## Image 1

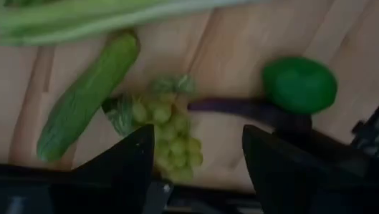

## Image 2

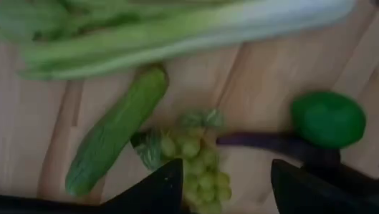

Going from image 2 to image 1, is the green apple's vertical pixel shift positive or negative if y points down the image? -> negative
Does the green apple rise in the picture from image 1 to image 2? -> no
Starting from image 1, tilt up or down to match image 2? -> up
